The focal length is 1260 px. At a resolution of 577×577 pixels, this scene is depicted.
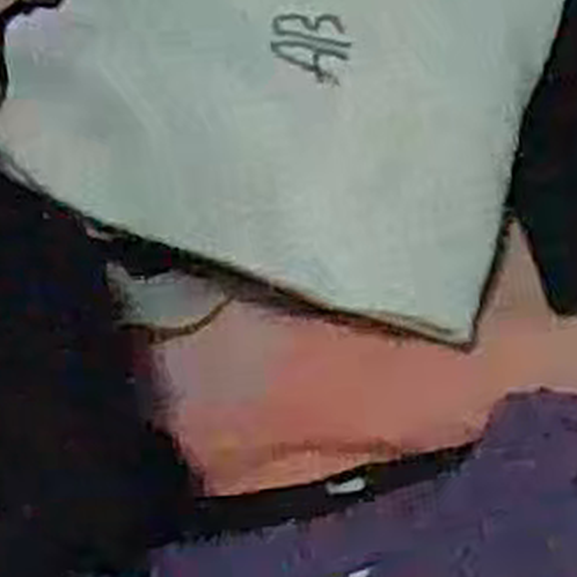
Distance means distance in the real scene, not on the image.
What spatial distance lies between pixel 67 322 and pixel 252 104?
12.3cm

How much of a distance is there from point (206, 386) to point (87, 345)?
54 mm

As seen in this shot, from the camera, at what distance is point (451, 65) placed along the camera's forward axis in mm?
546

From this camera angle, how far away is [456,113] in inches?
21.43

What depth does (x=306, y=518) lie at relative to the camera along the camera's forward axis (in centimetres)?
50.6

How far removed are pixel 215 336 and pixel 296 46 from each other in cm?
13.2

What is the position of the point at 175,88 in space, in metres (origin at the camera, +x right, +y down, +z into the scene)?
(-0.049, -0.086, 0.549)

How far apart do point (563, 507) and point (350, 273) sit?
0.430 ft

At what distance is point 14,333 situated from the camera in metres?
0.541

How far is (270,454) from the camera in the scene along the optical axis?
21.09 inches

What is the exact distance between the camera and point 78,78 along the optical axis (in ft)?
1.804

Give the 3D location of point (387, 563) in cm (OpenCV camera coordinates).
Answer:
(3.9, 10.9, 49.6)

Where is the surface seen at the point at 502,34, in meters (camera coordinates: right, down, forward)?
(0.093, -0.111, 0.548)

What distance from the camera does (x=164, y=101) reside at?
0.547 m

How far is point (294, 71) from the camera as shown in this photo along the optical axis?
21.61 inches

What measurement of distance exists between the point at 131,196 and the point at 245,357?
3.37 inches

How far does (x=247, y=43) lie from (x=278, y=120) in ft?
0.128

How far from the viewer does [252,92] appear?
54.7cm
